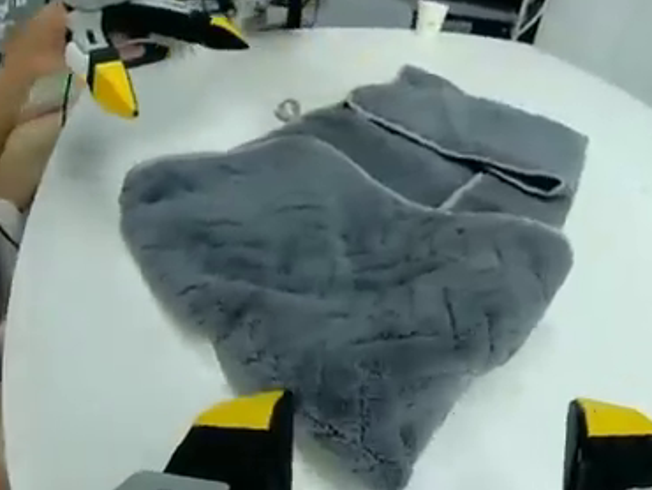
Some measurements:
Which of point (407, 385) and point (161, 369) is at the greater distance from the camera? I think point (161, 369).
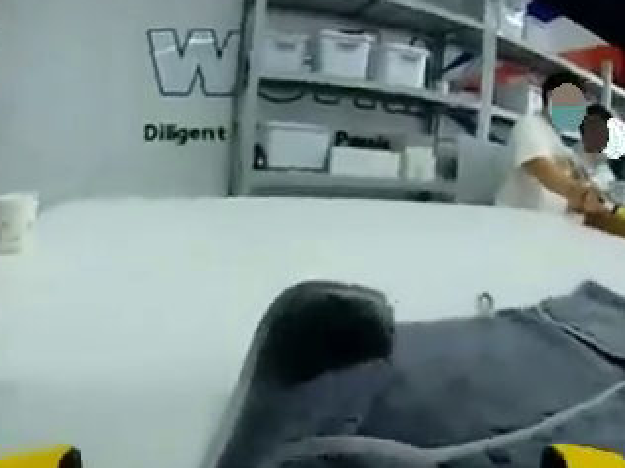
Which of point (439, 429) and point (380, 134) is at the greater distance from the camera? I think point (380, 134).
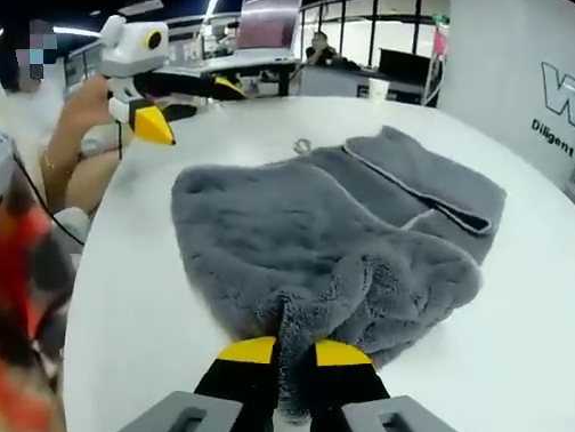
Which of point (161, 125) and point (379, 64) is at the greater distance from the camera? I think point (379, 64).
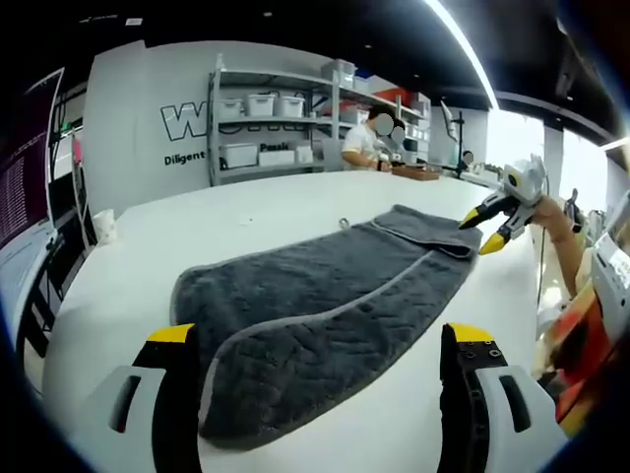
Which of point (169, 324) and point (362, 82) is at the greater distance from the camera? I think point (362, 82).
